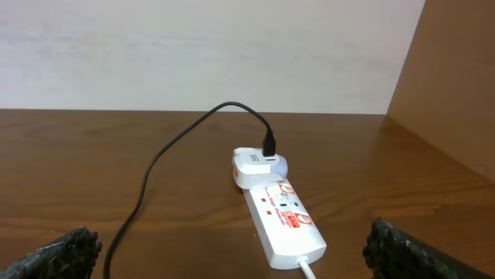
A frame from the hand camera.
Compared with the fingertips, the white strip near (284, 220) sits off to the side by 0.069 metres right.
With respect to the gripper tips, the lateral displacement of the white adapter near (255, 164) is 0.040 metres right.
Moving straight along its axis, the tool tip reaches the level of the white strip near (284, 220) after 0.180 metres.
The white adapter near (255, 164) lies at roughly 0.351 metres from the camera.
